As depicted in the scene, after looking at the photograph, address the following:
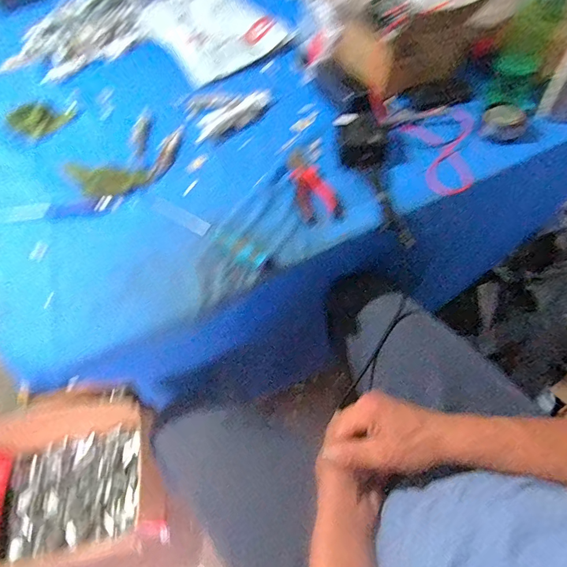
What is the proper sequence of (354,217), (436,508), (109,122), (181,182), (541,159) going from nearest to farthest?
1. (436,508)
2. (354,217)
3. (181,182)
4. (109,122)
5. (541,159)

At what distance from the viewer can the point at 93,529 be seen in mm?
879

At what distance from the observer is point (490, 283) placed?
100.9 centimetres

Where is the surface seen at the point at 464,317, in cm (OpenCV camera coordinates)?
(48.5, 9.2, 103.6)

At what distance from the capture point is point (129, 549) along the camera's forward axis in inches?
33.84

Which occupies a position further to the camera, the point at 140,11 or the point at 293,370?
the point at 140,11

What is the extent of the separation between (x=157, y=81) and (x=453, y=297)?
86.7cm

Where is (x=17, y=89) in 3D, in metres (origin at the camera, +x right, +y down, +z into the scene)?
(-0.545, -0.398, 0.790)

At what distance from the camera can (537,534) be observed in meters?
0.291

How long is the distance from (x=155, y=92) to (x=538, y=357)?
1.069m

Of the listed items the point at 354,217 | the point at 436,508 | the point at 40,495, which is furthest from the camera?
the point at 40,495

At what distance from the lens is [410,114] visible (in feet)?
2.166

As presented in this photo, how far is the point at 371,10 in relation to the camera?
73.1cm

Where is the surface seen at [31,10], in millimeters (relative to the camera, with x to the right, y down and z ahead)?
(-664, -719, 1018)

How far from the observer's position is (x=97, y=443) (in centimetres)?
97.7

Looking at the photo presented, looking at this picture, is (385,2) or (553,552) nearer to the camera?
(553,552)

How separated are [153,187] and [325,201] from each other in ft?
0.879

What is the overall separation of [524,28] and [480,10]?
2.95 inches

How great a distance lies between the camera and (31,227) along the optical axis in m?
0.556

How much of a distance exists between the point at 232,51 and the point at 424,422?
0.787 metres

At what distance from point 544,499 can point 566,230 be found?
780 mm

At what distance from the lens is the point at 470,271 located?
0.994 meters

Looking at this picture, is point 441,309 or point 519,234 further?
point 441,309
